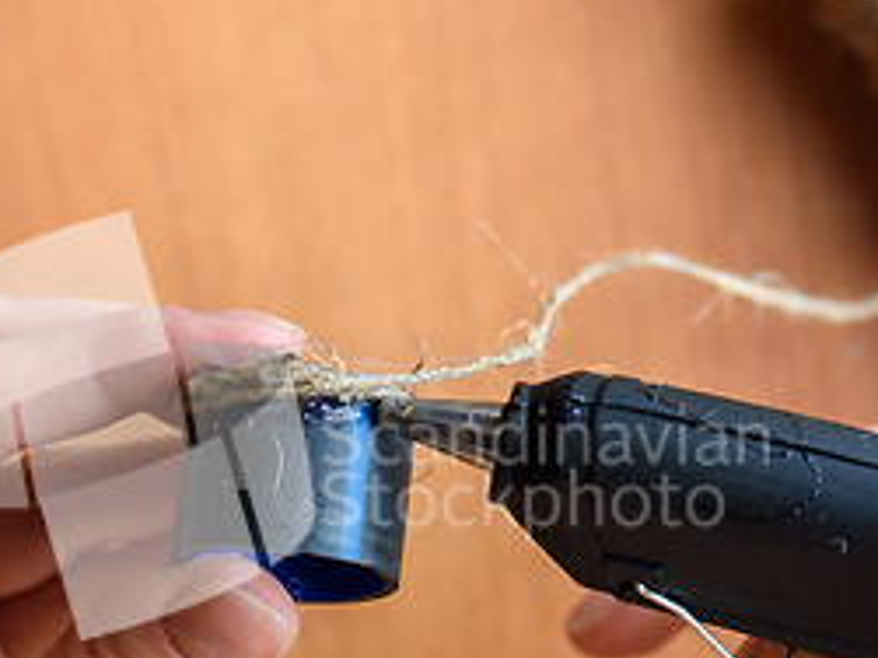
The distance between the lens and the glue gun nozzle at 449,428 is 22 centimeters.
